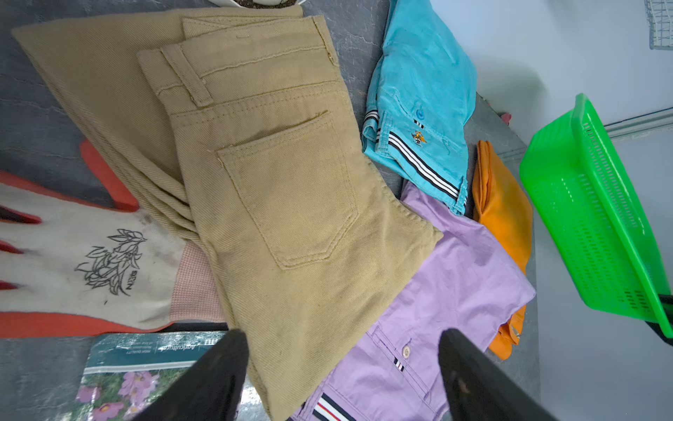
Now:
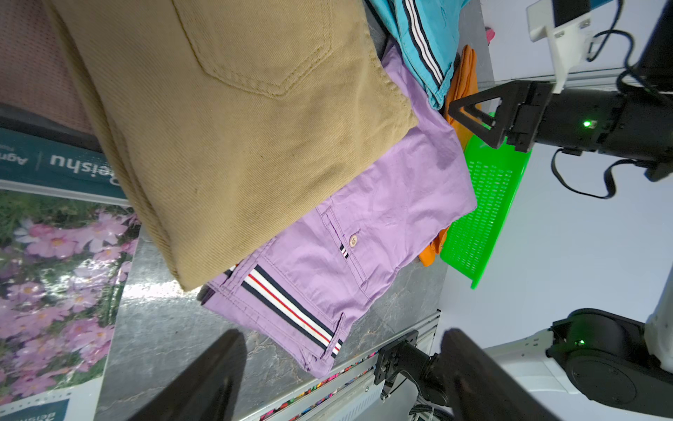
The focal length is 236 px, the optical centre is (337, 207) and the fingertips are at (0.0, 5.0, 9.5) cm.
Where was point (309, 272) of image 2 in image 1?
[368, 392]
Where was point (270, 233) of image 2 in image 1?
[330, 366]
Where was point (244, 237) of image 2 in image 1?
[311, 374]
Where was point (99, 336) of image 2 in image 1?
out of view
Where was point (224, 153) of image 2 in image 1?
[294, 316]
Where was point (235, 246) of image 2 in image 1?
[305, 383]
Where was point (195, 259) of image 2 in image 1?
[280, 402]
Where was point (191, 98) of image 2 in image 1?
[275, 291]
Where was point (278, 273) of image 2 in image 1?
[340, 398]
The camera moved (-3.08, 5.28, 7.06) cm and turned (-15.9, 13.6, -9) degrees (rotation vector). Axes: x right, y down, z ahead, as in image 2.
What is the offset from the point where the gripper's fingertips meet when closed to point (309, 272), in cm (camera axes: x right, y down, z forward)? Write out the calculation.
Same point in image 1: (368, 392)
Lens distortion: small, but non-square pixels can throw off triangulation
Depth: about 23.7 cm
Right of the camera: about -2.8 cm
Down from the camera: about 6.1 cm
From the fingertips = (right, down, depth) - fingertips = (-2.8, 6.1, 23.7) - (0.0, 5.0, 9.5) = (-2.8, 1.1, 14.2) cm
Is that point where the fingertips would close? no
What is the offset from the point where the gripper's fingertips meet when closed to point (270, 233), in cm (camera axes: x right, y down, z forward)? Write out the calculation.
Same point in image 1: (330, 366)
Lens distortion: small, but non-square pixels can throw off triangulation
Depth: about 17.9 cm
Right of the camera: about -5.1 cm
Down from the camera: about 1.8 cm
From the fingertips = (right, down, depth) - fingertips = (-5.1, 1.8, 17.9) - (0.0, 5.0, 9.5) = (-5.1, -3.2, 8.4) cm
Is that point where the fingertips would close? no
